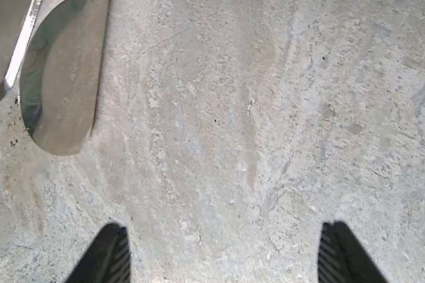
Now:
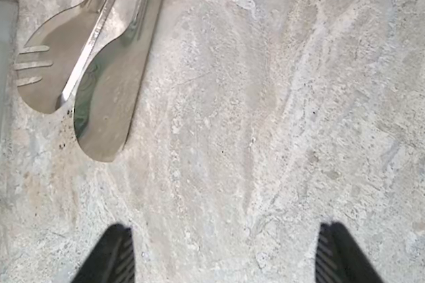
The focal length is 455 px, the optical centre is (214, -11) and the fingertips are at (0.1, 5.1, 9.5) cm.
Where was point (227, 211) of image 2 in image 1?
[228, 189]
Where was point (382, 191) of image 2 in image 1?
[417, 139]
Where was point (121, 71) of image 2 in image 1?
[76, 41]
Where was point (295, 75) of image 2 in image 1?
[295, 16]
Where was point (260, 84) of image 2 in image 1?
[252, 33]
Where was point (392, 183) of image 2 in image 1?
out of view
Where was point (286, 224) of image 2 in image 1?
[303, 195]
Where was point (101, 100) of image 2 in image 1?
[55, 81]
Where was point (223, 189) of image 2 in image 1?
[221, 165]
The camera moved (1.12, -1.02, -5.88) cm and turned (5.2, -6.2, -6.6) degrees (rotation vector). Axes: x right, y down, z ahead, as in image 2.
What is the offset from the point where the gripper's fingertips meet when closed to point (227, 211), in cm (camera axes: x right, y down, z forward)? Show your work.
Match in image 1: (228, 189)
Lens distortion: small, but non-square pixels can throw off triangulation
Estimated depth: about 26.8 cm
Right of the camera: about 0.7 cm
Down from the camera: about 12.2 cm
From the fingertips = (right, down, depth) - fingertips = (0.7, 12.2, 26.8) - (0.1, 5.1, 9.5) = (0.6, 7.1, 17.3) cm
If I closed now, would that point be between the fingertips? no
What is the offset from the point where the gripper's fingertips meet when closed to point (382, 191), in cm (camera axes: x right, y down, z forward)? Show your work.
Match in image 1: (417, 139)
Lens distortion: small
Without the rotation = (417, 139) rotated by (-5.2, 6.2, 6.6) degrees = (465, 224)
Parallax in x = 465 - 382 = 83 px
Pixels from centre = 465 - 214 = 251 px
Depth = (focal length * move right - pixels from centre * move ahead) / parallax = (455 * 1.12 - 251 * (-5.88)) / 83 = (509.6 - (-1475.88)) / 83 = 1985.48 / 83 = 23.9 cm
Right of the camera: about 8.8 cm
Down from the camera: about 10.0 cm
From the fingertips = (right, down, depth) - fingertips = (8.8, 10.0, 23.9) - (0.1, 5.1, 9.5) = (8.7, 4.9, 14.4) cm
If I closed now, would that point be between the fingertips? no
